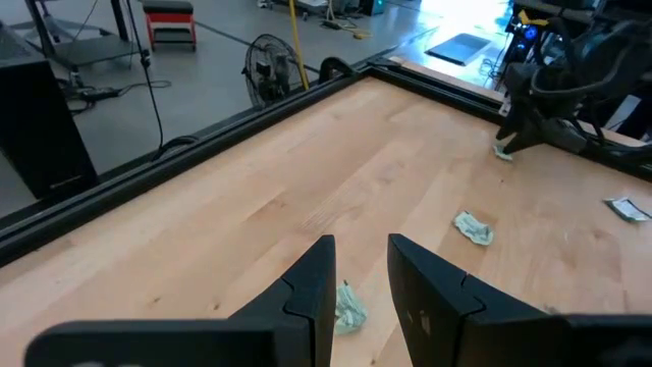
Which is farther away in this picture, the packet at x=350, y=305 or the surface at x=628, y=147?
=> The surface at x=628, y=147.
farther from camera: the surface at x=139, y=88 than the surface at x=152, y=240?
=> Yep.
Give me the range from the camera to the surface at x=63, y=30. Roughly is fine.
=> 2.5 metres.
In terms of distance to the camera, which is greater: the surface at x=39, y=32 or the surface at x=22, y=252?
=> The surface at x=39, y=32.
